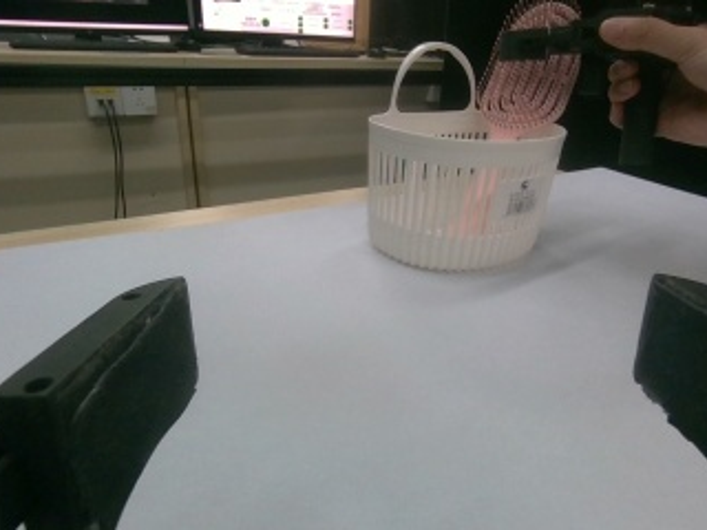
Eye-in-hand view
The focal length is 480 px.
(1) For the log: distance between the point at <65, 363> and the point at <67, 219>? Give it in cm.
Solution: 149.3 centimeters.
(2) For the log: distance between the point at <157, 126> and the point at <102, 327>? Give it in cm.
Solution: 144.4 centimeters.
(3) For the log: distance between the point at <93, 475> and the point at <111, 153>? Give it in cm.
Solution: 145.0 centimeters.
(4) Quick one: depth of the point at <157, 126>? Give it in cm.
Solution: 136.5 centimeters.
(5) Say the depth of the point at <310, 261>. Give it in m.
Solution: 0.366 meters.
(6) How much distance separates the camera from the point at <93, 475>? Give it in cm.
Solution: 6.6 centimeters.
